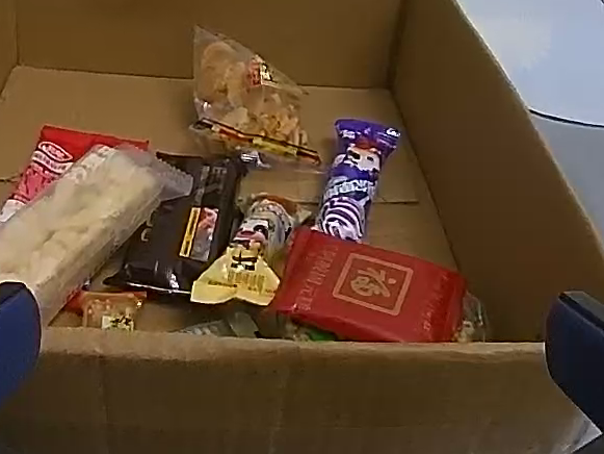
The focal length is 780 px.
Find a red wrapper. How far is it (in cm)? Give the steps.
Location: (349, 288)
Edges: (285, 271), (459, 320)
Apparent span = sqrt((459 - 285)^2 + (320 - 271)^2) = 181 px
True span ≈ 7.6 cm
Distance from the camera = focal length * true span / apparent span = 780 * 7.6 / 181 = 32.8 cm
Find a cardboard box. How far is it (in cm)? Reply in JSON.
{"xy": [72, 30], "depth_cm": 51.9}
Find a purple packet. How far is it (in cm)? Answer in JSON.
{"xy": [366, 143], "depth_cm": 44.5}
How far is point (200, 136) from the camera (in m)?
0.460
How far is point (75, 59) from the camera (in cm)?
53.1
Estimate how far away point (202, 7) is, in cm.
51.5
